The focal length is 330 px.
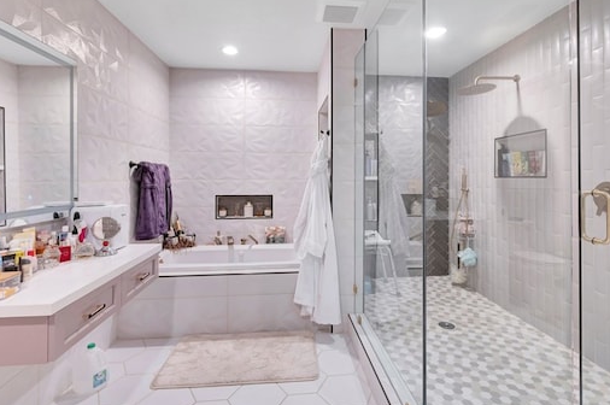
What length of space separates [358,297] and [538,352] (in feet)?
4.06

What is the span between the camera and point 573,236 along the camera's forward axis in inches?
61.8

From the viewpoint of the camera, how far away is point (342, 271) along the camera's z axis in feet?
8.89

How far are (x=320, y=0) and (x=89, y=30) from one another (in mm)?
1508

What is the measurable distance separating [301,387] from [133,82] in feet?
8.59

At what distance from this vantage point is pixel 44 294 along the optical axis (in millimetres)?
1203

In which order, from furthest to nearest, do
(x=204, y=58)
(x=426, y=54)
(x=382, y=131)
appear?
(x=204, y=58), (x=382, y=131), (x=426, y=54)

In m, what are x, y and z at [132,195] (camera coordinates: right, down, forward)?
(-1.46, -0.06, 2.85)

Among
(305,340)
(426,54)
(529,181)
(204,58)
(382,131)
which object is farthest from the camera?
(204,58)

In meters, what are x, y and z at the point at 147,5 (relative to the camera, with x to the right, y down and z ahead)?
(-1.08, -1.36, 2.23)

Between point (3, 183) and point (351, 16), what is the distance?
2.28 meters

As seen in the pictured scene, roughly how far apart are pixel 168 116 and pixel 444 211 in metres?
3.02

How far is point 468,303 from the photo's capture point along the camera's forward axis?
186 centimetres

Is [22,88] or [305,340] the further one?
[305,340]

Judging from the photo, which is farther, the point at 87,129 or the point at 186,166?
the point at 186,166

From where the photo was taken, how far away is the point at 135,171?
2.87m

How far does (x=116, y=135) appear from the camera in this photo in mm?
2506

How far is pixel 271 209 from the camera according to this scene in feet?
12.2

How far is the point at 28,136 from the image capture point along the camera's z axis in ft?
5.54

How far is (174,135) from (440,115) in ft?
9.45

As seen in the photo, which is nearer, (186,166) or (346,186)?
(346,186)

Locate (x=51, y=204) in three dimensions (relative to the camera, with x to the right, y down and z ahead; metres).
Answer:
(-1.39, 0.01, 1.86)

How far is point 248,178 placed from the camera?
366 cm
